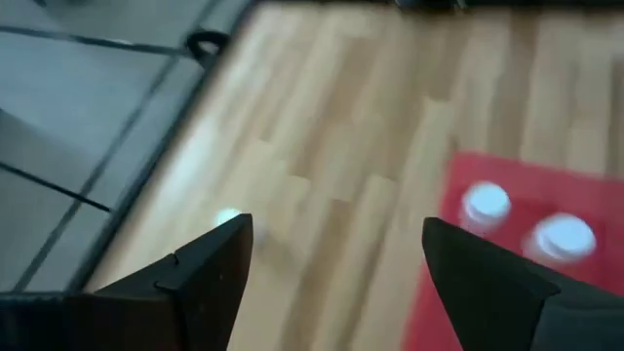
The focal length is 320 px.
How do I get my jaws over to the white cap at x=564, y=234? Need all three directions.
8.8 in right, 3.7 in down, 6.4 in forward.
